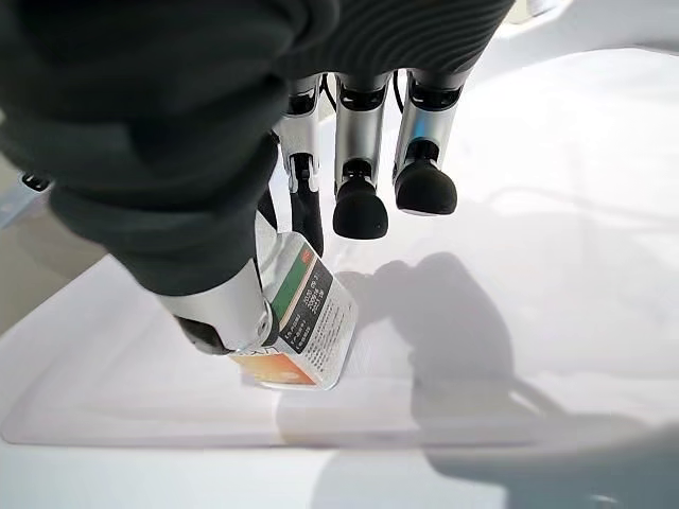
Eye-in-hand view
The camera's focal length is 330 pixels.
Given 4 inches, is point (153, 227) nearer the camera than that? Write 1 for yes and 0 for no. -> 1
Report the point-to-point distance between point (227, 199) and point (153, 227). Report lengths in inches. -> around 0.4 inches
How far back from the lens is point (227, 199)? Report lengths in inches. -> around 2.1 inches
